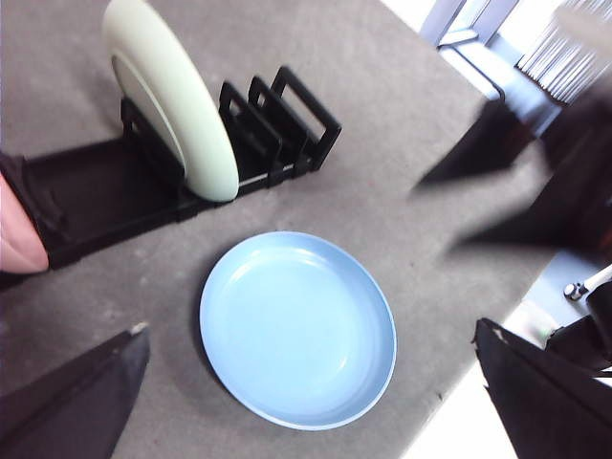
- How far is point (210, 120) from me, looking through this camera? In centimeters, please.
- Approximately 33.3 centimeters.
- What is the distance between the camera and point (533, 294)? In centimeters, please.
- Approximately 61.4 centimeters.
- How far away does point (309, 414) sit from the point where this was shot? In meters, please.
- Approximately 0.384 meters.
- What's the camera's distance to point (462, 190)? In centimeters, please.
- Approximately 69.5 centimeters.
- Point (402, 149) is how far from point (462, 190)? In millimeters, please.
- Approximately 116 millimeters.
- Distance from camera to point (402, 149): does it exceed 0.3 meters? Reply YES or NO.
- YES.
